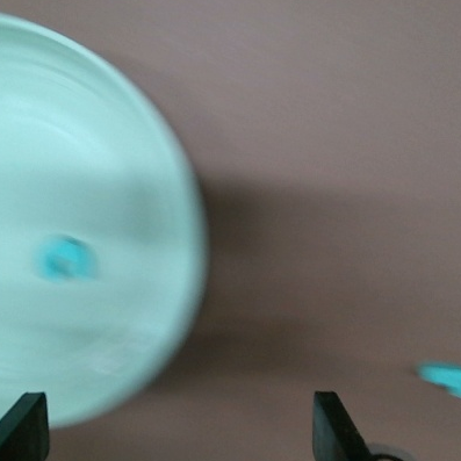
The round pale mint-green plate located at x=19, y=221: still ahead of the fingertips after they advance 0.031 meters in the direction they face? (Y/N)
Y
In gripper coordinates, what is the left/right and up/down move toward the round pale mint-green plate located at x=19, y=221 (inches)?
Left by 3.4 inches / up by 2.4 inches
